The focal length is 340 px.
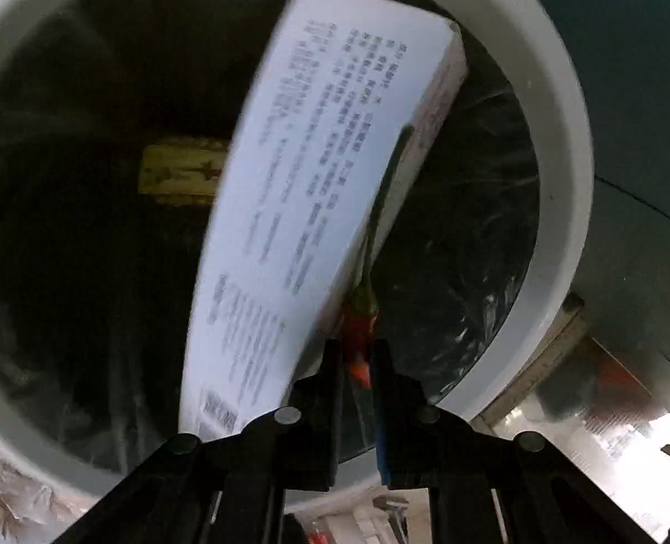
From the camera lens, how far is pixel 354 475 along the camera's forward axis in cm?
17.0

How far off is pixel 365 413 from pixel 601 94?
26.3 cm

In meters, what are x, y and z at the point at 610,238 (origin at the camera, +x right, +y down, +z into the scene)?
(0.322, -0.036, 0.297)

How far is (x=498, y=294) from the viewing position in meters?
0.156

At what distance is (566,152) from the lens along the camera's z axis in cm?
8.7

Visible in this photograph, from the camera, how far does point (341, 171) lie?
3.63 inches

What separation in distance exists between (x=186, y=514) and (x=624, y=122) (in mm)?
296

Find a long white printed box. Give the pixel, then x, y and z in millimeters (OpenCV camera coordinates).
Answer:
(317,195), at (-5, -22, 97)

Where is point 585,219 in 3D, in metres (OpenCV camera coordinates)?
(0.096, -0.019, 0.103)

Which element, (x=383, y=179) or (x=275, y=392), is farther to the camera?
(x=275, y=392)

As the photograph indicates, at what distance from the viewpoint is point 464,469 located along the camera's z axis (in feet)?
0.193

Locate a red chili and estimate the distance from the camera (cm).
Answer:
[357,328], 12.1 cm

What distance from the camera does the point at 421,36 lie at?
0.069 meters

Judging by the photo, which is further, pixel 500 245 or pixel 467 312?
pixel 467 312

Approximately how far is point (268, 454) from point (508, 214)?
0.423 feet

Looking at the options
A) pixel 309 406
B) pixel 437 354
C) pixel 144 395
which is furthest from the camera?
pixel 437 354

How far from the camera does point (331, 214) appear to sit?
9.8 cm

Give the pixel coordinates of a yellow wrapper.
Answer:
(179, 170)

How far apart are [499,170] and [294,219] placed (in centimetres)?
8.3

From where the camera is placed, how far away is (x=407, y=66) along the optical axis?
0.074 m

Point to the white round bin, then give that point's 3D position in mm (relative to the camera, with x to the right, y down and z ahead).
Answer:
(561, 118), at (68, -46, 77)
